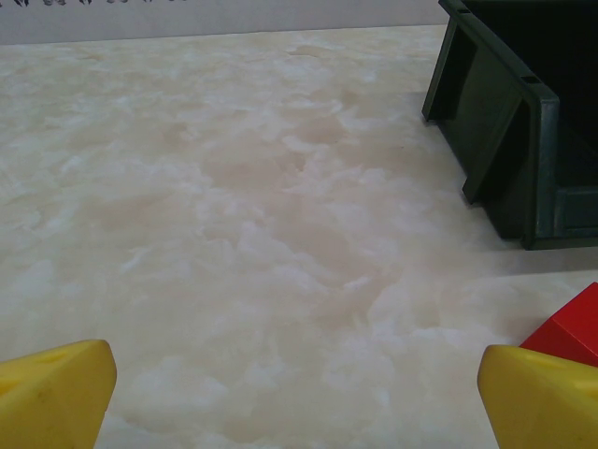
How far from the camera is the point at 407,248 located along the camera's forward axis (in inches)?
7.96

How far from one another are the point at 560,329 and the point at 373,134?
0.590 feet

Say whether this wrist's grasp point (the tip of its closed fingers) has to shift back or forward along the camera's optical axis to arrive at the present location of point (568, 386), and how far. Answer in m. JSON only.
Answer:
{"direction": "back", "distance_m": 0.025}

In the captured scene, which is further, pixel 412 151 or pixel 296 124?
pixel 296 124

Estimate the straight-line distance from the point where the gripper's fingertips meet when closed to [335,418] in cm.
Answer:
6.7

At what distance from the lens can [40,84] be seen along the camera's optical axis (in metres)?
0.327

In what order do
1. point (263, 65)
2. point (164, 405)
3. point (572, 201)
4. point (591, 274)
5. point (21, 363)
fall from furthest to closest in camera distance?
1. point (263, 65)
2. point (591, 274)
3. point (572, 201)
4. point (164, 405)
5. point (21, 363)

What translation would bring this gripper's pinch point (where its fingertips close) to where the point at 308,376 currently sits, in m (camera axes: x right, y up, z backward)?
(0.006, -0.029, -0.061)

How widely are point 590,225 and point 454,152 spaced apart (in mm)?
107

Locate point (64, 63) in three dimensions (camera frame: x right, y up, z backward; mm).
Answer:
(-223, 160, -355)

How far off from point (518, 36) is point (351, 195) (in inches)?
7.01

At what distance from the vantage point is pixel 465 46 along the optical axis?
0.230m

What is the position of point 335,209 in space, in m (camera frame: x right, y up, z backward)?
(0.026, 0.011, -0.222)

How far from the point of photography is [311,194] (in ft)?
0.759

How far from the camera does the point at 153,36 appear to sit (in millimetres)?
396

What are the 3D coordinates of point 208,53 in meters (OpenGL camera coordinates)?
(-0.085, 0.175, -0.369)

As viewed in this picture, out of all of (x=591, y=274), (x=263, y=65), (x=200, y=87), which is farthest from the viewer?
(x=263, y=65)

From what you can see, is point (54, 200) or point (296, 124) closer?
point (54, 200)

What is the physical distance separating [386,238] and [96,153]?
0.678 feet

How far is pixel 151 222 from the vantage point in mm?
214

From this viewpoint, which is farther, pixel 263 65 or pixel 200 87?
pixel 263 65

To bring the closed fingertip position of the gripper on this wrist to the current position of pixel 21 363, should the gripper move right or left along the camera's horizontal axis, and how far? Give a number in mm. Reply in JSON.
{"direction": "left", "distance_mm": 58}

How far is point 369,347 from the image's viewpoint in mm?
164

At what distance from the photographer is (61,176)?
242 mm

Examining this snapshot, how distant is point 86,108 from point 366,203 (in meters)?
0.241

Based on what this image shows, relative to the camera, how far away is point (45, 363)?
77 millimetres

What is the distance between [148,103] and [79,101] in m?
0.059
